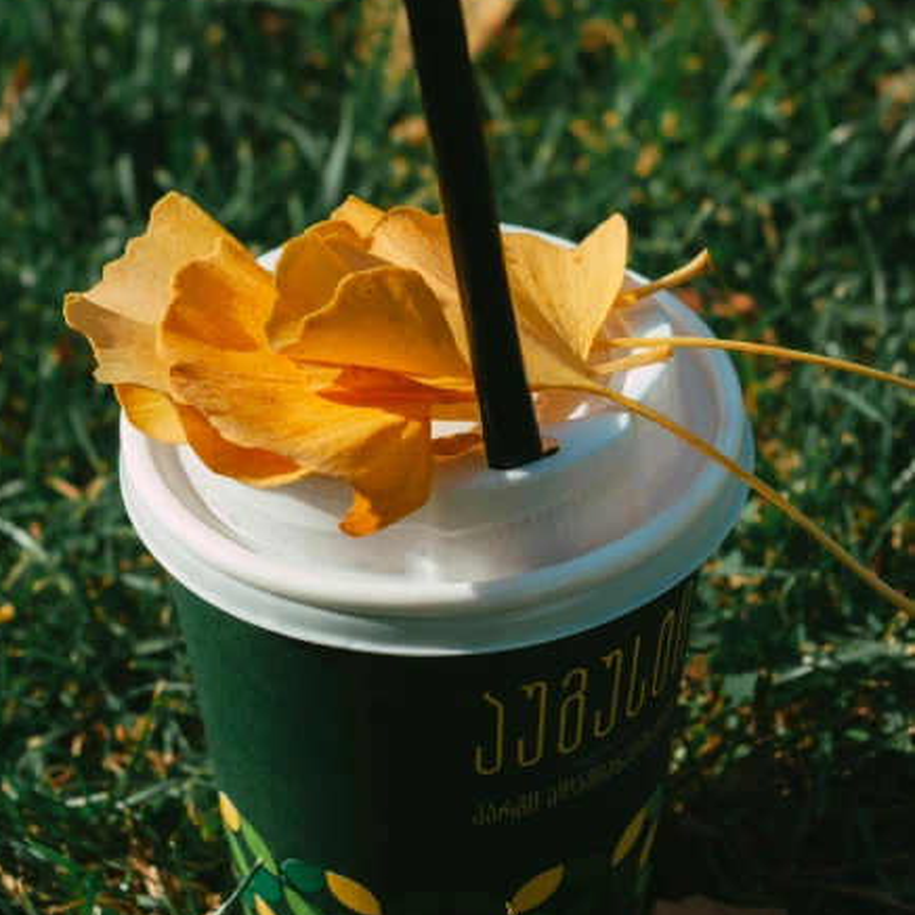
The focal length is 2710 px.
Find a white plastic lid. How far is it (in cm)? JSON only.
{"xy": [469, 523], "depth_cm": 39.5}
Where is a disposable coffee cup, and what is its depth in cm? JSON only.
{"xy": [450, 691], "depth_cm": 40.1}
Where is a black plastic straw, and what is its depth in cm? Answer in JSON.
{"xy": [456, 129], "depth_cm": 37.3}
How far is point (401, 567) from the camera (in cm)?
39.8
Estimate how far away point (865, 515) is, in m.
0.534
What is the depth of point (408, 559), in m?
0.398
